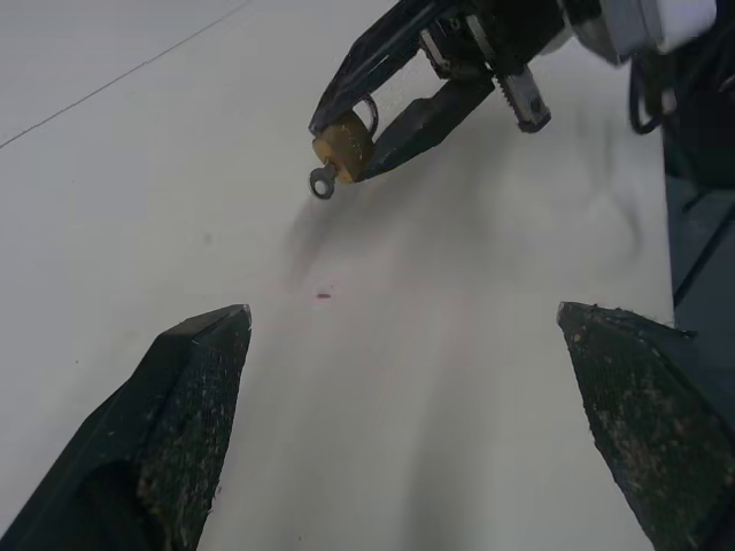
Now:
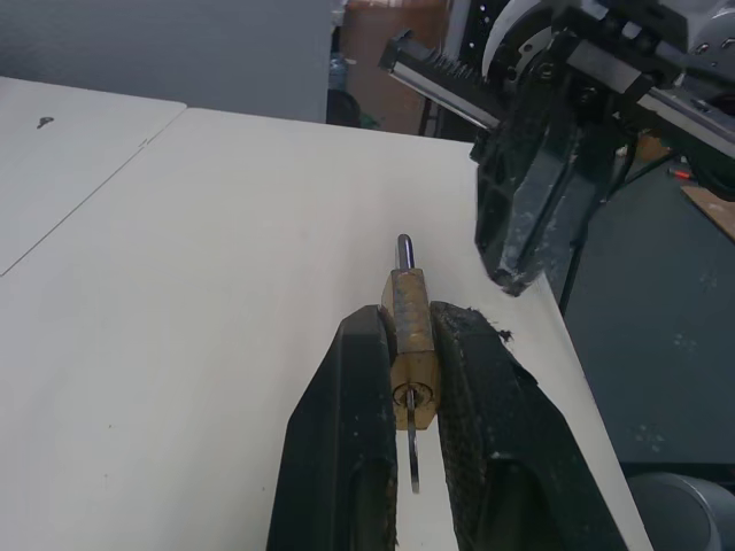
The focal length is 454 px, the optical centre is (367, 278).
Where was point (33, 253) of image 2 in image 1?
[184, 57]
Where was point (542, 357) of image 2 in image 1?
[624, 215]
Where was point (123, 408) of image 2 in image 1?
[230, 166]
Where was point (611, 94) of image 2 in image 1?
moved
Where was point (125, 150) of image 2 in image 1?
out of view
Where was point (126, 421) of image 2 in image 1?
[230, 174]
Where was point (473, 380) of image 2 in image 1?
on the gripper
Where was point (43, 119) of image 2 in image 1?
out of view
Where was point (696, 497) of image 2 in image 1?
out of view
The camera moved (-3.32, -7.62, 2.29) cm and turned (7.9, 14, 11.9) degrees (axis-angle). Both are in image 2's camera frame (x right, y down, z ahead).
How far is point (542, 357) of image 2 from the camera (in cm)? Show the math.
In image 1: (624, 215)
Lens distortion: small
Corrected for the turn = (624, 215) rotated by (-7.9, -14, -11.9) degrees = (481, 246)
Shift in y = 246 - 357 = -111 px
Pixels from centre = 246 - 278 = -32 px
Depth = (focal length × move down - pixels from centre × move ahead) / shift = (454 × (-7.62) - (-32) × 2.29) / (-111) = (-3459.48 - (-73.28)) / (-111) = -3386.2 / (-111) = 30.5 cm
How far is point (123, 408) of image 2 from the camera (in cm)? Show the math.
In image 1: (230, 166)
Lens distortion: small
Corrected for the turn = (230, 166) rotated by (-7.9, -14, -11.9) degrees = (85, 267)
Shift in y = 267 - 408 = -141 px
Pixels from centre = 267 - 278 = -11 px
Depth = (focal length × move down - pixels from centre × move ahead) / shift = (454 × (-7.62) - (-11) × 2.29) / (-141) = (-3459.48 - (-25.19)) / (-141) = -3434.29 / (-141) = 24.4 cm
